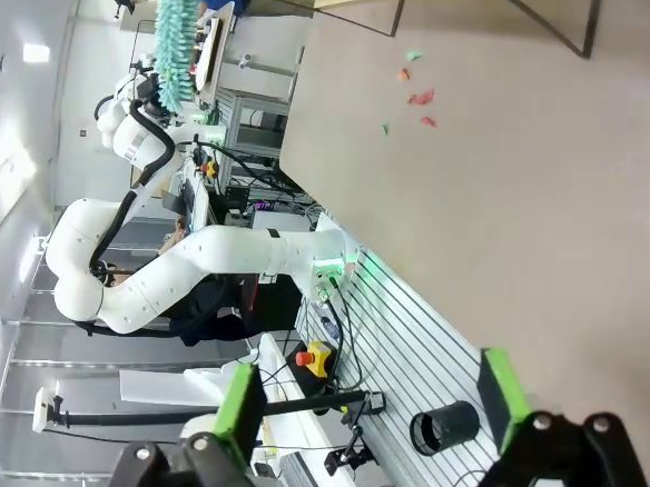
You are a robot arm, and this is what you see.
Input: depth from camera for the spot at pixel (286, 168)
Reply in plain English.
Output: The z-distance from the camera to the spot at pixel (286, 168) is 1.04 metres.
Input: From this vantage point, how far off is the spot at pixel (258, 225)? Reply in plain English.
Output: The distance from the camera to the spot at pixel (258, 225) is 2.47 metres.
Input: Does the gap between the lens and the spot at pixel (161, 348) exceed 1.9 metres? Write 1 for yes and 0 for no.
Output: 1
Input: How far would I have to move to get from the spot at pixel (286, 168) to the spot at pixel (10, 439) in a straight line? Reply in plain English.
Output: A string stretched from the spot at pixel (286, 168) to the spot at pixel (10, 439) would measure 3.00 metres.
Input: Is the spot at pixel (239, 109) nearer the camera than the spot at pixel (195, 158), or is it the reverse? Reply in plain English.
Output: Between the spot at pixel (239, 109) and the spot at pixel (195, 158), the one that comes first in depth is the spot at pixel (239, 109).
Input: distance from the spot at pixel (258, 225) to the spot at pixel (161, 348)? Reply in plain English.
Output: The direct distance between the spot at pixel (258, 225) and the spot at pixel (161, 348) works out to 2.03 metres.
